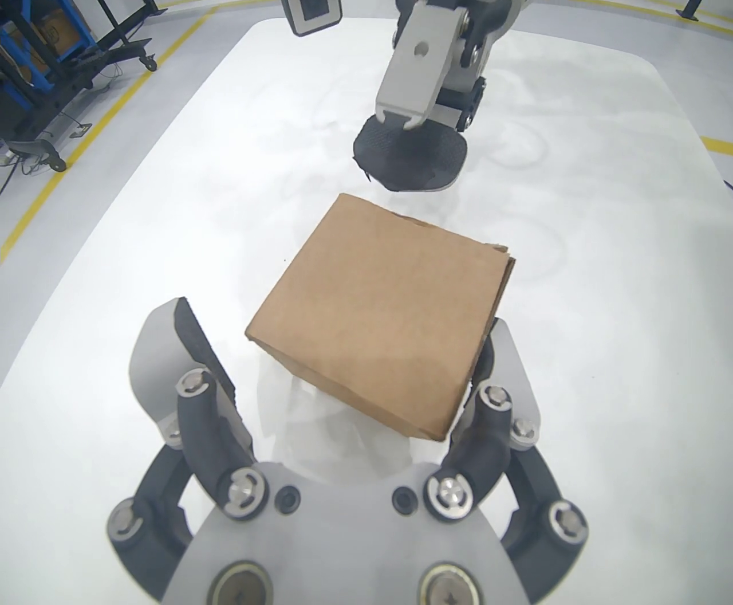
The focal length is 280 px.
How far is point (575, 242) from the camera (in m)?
0.206
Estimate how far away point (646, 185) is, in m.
0.229
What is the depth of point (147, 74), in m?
1.692
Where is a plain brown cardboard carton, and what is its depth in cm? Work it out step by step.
Pixel: (380, 311)
Edge pixels: (283, 275), (478, 350)
Apparent size = √((478 − 283)² + (350 − 275)²) = 209 px
Actual size ≈ 7.9 cm
Depth = focal length × actual size / apparent size = 280 × 7.9 / 209 = 10.6 cm
